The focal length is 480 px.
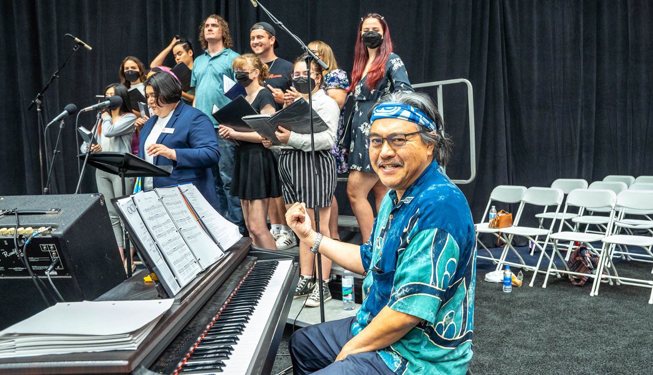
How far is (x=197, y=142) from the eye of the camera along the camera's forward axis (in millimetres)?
2678

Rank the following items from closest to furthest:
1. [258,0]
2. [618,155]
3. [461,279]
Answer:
[461,279], [258,0], [618,155]

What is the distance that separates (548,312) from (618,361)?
0.89 meters

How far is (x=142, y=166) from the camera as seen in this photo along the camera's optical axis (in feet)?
6.89

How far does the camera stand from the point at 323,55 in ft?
11.4

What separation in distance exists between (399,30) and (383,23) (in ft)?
8.08

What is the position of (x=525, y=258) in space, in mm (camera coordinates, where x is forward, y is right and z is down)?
(5332, 2212, 783)

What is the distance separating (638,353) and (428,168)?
2.12m

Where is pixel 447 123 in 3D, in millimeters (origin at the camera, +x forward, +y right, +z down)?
(5531, 1392, -729)

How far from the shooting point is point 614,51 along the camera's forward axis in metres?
6.55

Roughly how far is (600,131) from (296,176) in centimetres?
537

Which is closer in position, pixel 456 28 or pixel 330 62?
pixel 330 62

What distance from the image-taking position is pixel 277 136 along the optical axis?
9.04ft

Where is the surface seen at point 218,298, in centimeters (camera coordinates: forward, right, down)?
(147, -33, 34)

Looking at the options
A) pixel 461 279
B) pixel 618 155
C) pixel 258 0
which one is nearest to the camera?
pixel 461 279

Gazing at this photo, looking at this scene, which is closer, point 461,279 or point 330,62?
point 461,279

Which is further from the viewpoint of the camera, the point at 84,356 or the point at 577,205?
the point at 577,205

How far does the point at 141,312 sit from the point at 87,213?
0.71 metres

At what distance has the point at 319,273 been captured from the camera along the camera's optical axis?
2.13 meters

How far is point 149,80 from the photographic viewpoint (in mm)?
2652

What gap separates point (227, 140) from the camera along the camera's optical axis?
12.4 feet

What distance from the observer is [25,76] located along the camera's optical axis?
528 cm

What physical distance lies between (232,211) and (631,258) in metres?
4.25
